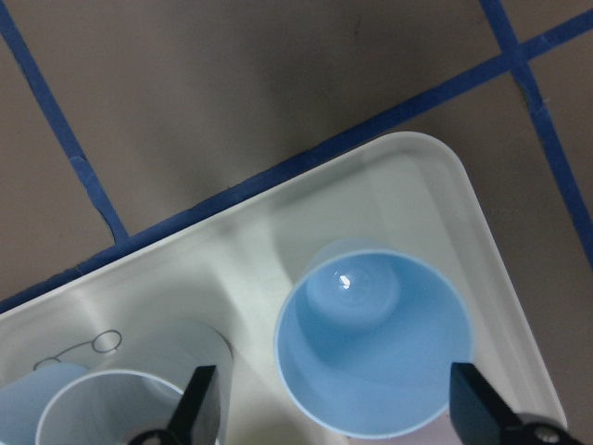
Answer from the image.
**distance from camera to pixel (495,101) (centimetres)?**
23.5 cm.

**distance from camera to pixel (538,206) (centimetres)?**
24.3 cm.

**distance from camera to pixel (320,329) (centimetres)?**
23.7 cm.

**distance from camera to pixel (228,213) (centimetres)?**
24.0 cm.

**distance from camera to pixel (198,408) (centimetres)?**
12.1 cm.

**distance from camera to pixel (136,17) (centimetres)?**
23.1 cm.

